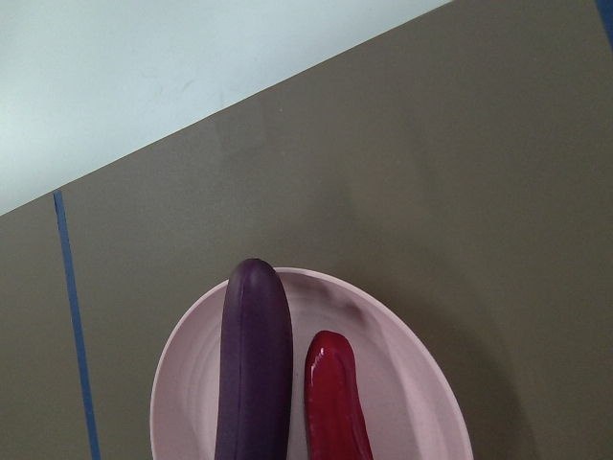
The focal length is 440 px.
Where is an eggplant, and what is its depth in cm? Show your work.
Position in the image: (256, 366)
Edges: (220, 358), (292, 362)
Apparent size = sqrt((292 - 220)^2 + (362 - 358)^2) = 72 px
Real size ≈ 3.9 cm
Depth = focal length * real size / apparent size = 440 * 3.9 / 72 = 23.8 cm
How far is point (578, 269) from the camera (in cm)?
21.4
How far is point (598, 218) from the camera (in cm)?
21.2
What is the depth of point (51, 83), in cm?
53.8
